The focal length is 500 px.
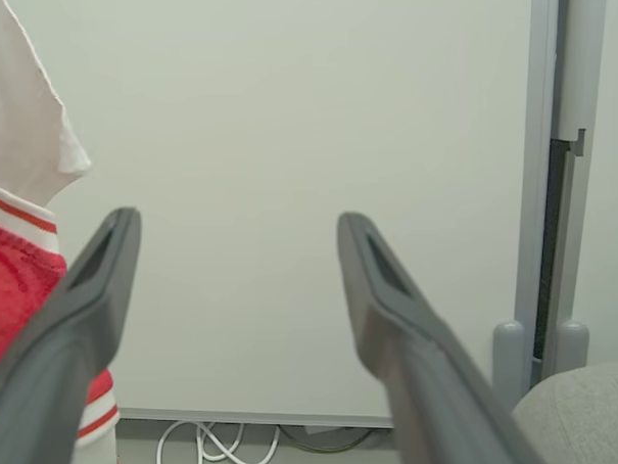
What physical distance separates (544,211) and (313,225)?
0.30 meters

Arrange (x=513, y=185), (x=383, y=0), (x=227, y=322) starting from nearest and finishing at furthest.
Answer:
(x=383, y=0) < (x=513, y=185) < (x=227, y=322)

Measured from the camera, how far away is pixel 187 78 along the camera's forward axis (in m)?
0.63

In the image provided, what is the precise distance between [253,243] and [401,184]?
21.5 cm

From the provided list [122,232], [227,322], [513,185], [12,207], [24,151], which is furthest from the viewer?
[227,322]

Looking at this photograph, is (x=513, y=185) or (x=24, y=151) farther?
(x=513, y=185)

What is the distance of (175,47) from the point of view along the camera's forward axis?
24.12 inches

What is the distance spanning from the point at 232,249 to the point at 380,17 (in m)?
0.36

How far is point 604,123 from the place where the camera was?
24.82 inches

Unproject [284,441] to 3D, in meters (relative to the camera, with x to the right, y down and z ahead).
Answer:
(-0.044, 0.349, 0.858)

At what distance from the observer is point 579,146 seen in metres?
0.64

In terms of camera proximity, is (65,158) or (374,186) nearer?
(65,158)

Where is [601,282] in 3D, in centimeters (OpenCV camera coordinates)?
(37.8, 6.5, 70.5)

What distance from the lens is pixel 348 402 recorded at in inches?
31.01

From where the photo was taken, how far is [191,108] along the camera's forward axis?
640mm

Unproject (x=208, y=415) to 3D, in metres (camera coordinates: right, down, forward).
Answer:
(-0.163, 0.295, 0.809)

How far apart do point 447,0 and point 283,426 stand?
0.70 meters

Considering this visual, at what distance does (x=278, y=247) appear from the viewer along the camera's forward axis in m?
0.70

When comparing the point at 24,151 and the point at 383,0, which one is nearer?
the point at 24,151

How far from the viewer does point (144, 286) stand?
730 millimetres

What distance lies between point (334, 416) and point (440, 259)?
0.980 ft

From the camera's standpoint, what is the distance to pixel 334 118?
0.64 m

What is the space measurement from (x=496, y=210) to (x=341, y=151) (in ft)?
0.70
